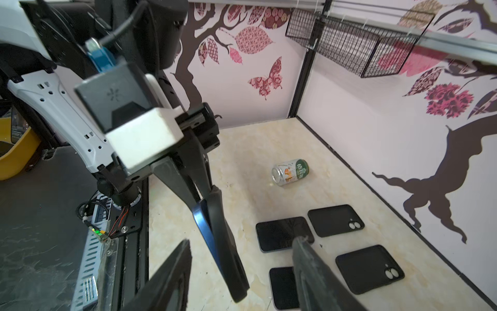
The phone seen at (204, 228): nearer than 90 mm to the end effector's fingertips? yes
